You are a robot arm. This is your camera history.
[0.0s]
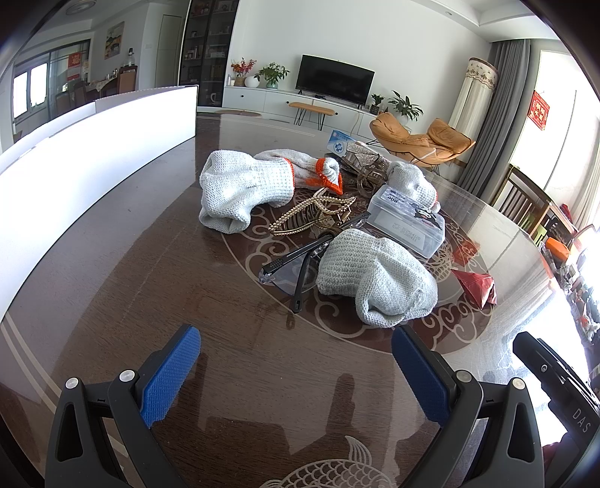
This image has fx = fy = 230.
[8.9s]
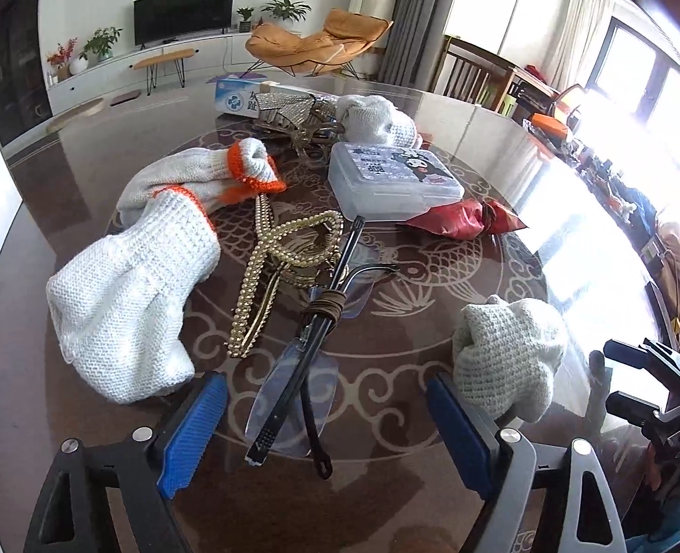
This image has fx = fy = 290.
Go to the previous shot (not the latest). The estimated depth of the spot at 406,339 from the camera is 9.2 cm.
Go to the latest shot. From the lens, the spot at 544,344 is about 10.1 cm away.
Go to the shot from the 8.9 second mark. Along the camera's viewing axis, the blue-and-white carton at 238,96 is 24.6 cm out.
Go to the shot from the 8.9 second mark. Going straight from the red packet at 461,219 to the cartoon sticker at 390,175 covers 5.4 cm.
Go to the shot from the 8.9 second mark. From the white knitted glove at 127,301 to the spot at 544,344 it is 16.8 cm.
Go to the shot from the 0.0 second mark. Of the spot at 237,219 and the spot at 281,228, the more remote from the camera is the spot at 281,228.
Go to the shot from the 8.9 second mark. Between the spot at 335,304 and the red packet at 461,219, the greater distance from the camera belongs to the red packet at 461,219.
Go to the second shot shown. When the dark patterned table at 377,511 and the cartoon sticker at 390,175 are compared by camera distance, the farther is the cartoon sticker.
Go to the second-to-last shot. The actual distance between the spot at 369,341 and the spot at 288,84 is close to 309.5 cm.
